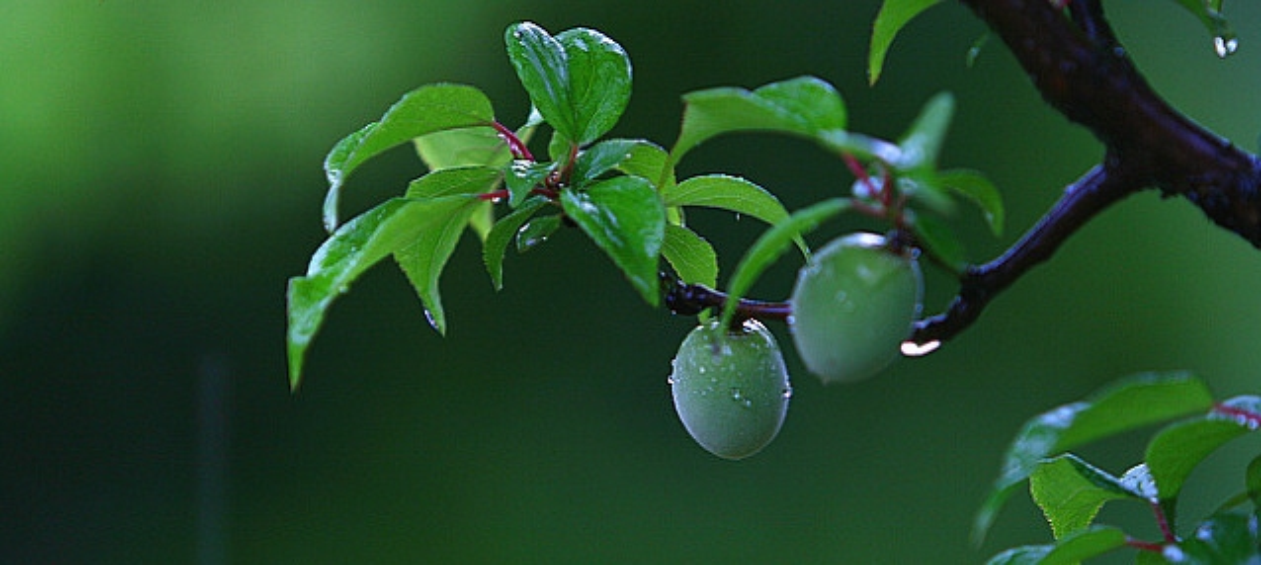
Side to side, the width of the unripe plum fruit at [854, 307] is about 1.0 inches.
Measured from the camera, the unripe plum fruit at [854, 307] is 15.6 inches away.
